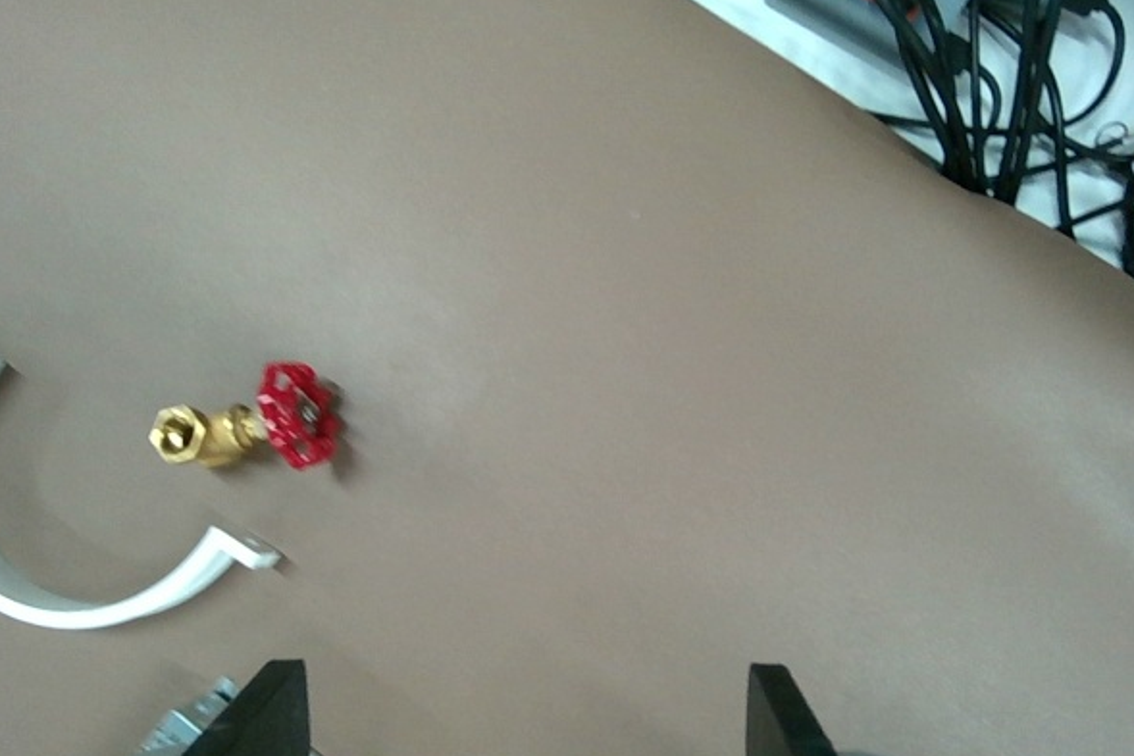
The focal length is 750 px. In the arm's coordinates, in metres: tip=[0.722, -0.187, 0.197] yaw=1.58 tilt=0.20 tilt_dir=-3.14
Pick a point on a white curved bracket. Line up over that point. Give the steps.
White curved bracket: at (68, 603)
Where the gripper would land: (554, 597)
Error right in the image ≈ -0.239 m
Error up in the image ≈ 0.001 m
Image right, in the arm's axes = (cos(yaw), sin(yaw)) = (cos(1.58), sin(1.58)) = (-0.009, 1.000)
Image up, in the arm's axes = (-sin(yaw), cos(yaw)) = (-1.000, -0.009)
Move = error right · image right + error up · image up = -0.239 · (-0.009, 1.000) + 0.001 · (-1.000, -0.009) = (0.001, -0.239) m
Goal = tip + move = (0.722, -0.187) + (0.001, -0.239) = (0.723, -0.426) m
Distance to move = √(0.001² + (-0.239)²) = 0.239 m
Lined up to begin with (within 0.02 m)? 0.239 ≥ 0.02, so no
